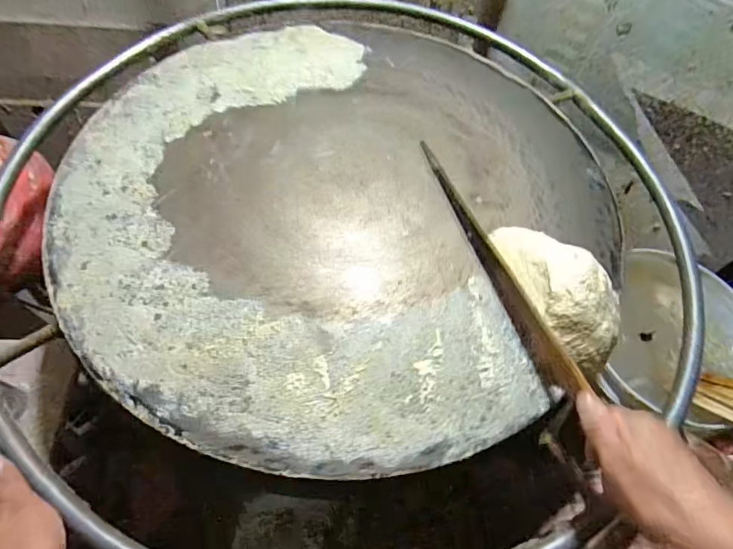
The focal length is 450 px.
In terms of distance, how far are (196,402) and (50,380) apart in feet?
1.057

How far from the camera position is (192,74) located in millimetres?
608

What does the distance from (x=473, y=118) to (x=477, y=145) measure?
0.051 meters

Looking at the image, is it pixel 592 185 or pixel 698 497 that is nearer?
pixel 698 497

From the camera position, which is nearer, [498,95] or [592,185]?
[592,185]

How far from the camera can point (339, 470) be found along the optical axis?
37.1 centimetres

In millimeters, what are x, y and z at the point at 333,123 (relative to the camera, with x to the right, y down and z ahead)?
(-42, -191, 573)

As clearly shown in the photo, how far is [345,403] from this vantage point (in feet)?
1.308

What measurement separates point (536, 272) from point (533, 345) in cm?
6.9

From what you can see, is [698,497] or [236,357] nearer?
[698,497]

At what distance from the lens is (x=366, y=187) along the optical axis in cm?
52.4

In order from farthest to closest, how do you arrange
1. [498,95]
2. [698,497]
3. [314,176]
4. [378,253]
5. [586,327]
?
1. [498,95]
2. [314,176]
3. [378,253]
4. [586,327]
5. [698,497]

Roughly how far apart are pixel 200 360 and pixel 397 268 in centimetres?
20.9

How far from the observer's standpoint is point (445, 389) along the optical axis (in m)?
0.411

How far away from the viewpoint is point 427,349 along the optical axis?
428 millimetres

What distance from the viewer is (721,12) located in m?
0.649

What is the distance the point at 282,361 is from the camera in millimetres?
414

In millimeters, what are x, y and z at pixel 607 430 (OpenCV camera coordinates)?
(175, 114, 329)

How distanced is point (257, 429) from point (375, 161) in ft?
1.082

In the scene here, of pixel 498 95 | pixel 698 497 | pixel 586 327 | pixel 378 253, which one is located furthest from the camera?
pixel 498 95

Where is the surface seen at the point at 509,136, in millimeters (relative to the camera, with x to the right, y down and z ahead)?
(187, -181, 592)

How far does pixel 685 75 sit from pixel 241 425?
2.719 ft

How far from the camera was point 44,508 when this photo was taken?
1.169 ft
